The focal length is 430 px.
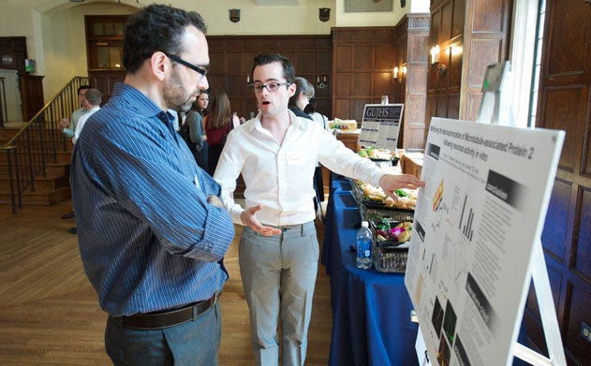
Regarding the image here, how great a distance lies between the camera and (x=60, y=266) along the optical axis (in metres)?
4.21

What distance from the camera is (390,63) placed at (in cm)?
1098

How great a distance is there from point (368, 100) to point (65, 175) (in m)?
7.32

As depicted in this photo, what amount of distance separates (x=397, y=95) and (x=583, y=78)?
8386mm

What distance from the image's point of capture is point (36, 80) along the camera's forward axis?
443 inches

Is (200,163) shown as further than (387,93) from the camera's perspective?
No

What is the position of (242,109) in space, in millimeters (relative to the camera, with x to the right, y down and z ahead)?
(-1468, -2009, 11828)

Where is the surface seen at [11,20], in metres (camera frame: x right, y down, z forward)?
(-7.57, -4.35, 11.48)

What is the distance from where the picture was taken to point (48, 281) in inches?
151

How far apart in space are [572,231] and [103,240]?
2326 mm

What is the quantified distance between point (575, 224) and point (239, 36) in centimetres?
1043

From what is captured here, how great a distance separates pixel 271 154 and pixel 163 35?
84 centimetres

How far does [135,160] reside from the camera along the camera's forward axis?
1000 millimetres

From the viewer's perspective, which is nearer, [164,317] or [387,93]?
[164,317]

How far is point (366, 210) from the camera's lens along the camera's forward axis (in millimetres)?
2273

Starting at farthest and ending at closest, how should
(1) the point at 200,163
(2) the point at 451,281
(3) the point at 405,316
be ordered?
(1) the point at 200,163 → (3) the point at 405,316 → (2) the point at 451,281

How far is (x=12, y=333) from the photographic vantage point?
9.66 ft

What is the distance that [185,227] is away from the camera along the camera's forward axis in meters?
1.04

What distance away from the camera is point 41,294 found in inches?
140

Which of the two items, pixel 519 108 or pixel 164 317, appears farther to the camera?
pixel 519 108

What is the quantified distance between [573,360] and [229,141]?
2150mm

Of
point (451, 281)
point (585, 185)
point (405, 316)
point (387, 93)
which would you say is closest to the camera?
point (451, 281)

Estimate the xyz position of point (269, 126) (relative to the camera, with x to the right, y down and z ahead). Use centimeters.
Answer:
(-12, -25, 192)
